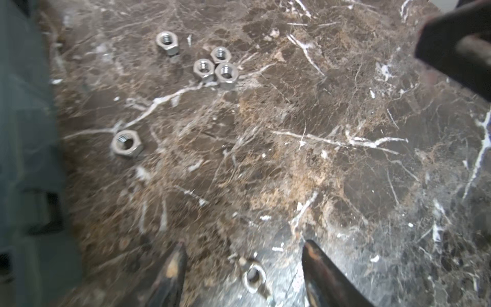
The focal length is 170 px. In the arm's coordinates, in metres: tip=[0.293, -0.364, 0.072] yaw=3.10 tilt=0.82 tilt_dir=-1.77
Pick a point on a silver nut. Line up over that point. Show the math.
Silver nut: pixel (167, 42)
Spot straight below the gripper: (232, 237)
Offset right in the picture ≈ -0.077 m
Offset up in the picture ≈ 0.192 m
Picture right, in the arm's axes = (cos(yaw), sin(yaw)) = (cos(3.10), sin(3.10)) = (-0.999, 0.042)
Picture up, in the arm's axes = (-sin(yaw), cos(yaw)) = (-0.042, -0.999)
Move = offset right · picture right + offset up · picture up = -0.077 · (-0.999, 0.042) + 0.192 · (-0.042, -0.999) = (0.069, -0.195) m
New position = tip + move = (0.293, -0.364) + (0.069, -0.195) = (0.362, -0.559) m
Length of the move = √(0.069² + (-0.195)²) = 0.207 m
Already lined up (within 0.02 m)? 0.207 ≥ 0.02, so no
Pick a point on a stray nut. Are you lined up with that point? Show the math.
Stray nut: pixel (225, 70)
Spot straight below the gripper: (232, 237)
Offset right in the picture ≈ -0.011 m
Offset up in the picture ≈ 0.161 m
Picture right, in the arm's axes = (cos(yaw), sin(yaw)) = (cos(3.10), sin(3.10)) = (-0.999, 0.042)
Picture up, in the arm's axes = (-sin(yaw), cos(yaw)) = (-0.042, -0.999)
Move = offset right · picture right + offset up · picture up = -0.011 · (-0.999, 0.042) + 0.161 · (-0.042, -0.999) = (0.004, -0.161) m
New position = tip + move = (0.293, -0.364) + (0.004, -0.161) = (0.297, -0.525) m
Length of the move = √(0.004² + (-0.161)²) = 0.161 m
Lined up (within 0.02 m)? 0.161 ≥ 0.02, so no
